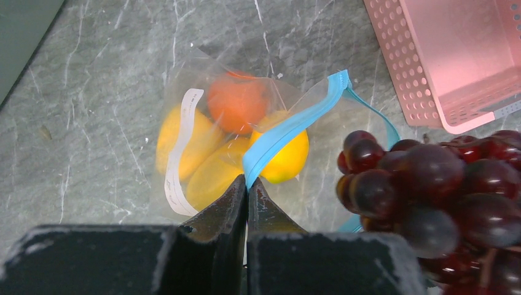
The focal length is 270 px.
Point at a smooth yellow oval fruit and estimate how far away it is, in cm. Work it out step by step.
Pixel: (217, 171)
Edges: (188, 202), (248, 142)
Span in the image = sqrt((248 - 188)^2 + (202 - 142)^2) = 85 px
Physical span: about 9.2 cm
Depth = focal length * physical span / span in the image = 270 * 9.2 / 85 = 29.2 cm
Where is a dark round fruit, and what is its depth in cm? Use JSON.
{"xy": [427, 227], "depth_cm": 8.8}
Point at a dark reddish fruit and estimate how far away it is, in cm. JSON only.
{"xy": [491, 176], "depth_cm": 9.8}
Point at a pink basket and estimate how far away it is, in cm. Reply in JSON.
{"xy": [449, 40], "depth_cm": 38.9}
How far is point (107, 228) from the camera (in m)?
0.035
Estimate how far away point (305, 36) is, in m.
0.373
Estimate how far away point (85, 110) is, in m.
0.355
